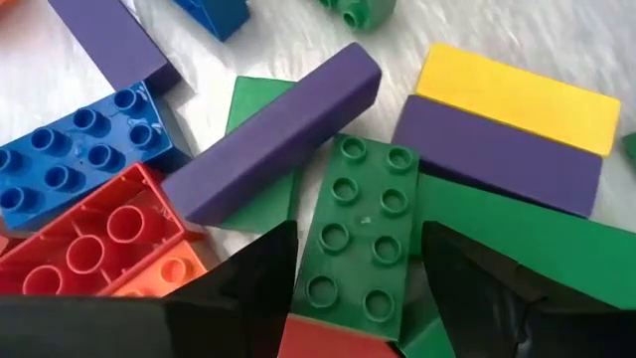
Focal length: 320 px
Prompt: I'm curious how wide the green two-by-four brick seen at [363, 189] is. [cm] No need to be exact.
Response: 3 cm

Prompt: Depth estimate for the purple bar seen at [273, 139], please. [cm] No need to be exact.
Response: 10 cm

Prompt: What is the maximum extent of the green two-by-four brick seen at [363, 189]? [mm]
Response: 61 mm

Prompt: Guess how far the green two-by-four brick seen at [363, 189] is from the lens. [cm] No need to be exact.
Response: 11 cm

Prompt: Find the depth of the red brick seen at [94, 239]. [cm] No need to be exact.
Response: 11 cm

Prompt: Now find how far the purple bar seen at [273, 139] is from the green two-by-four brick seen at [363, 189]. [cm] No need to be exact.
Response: 3 cm

